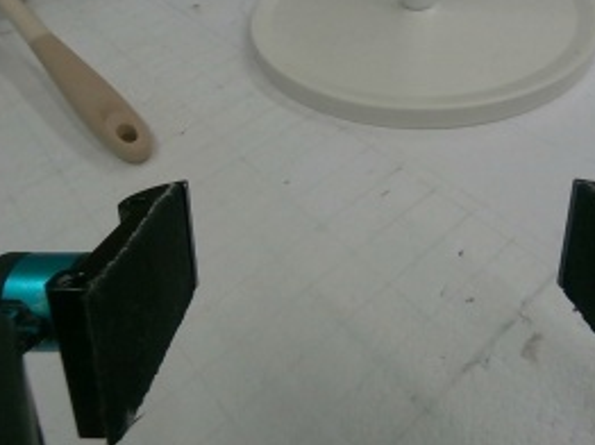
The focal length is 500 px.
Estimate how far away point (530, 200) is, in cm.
20.3
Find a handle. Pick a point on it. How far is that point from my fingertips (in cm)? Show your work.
Where the fingertips would meet: at (365, 219), depth ≈ 11.2 cm
Handle: at (94, 98), depth ≈ 24.9 cm
Forward = object depth - fingertip depth = 24.9 - 11.2 = 13.7 cm
Right of the fingertips ≈ -12.6 cm
Down from the fingertips ≈ -5.3 cm
Total distance = √(forward² + right² + down²) = √(13.7² + (-12.6)² + (-5.3)²) = 19.4 cm
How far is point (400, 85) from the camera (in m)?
0.25
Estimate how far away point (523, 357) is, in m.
0.16
